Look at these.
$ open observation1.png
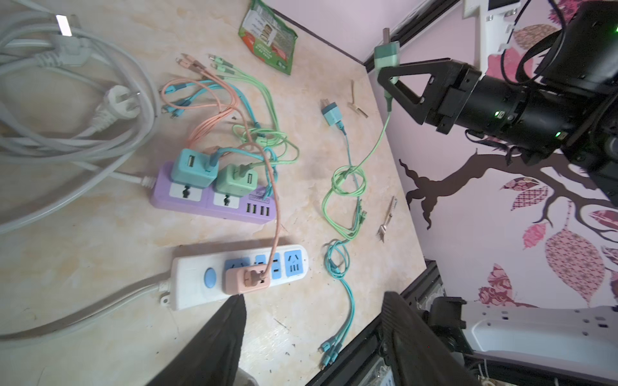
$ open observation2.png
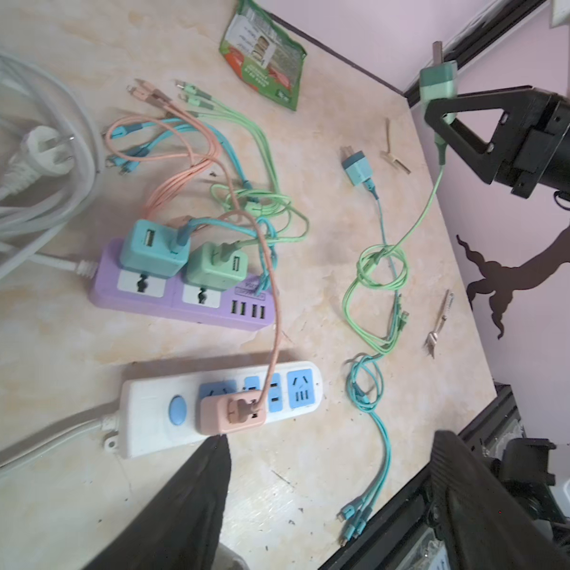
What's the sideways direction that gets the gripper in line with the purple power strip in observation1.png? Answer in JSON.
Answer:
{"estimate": "left"}
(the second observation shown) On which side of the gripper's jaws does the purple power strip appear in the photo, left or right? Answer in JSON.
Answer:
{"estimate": "left"}
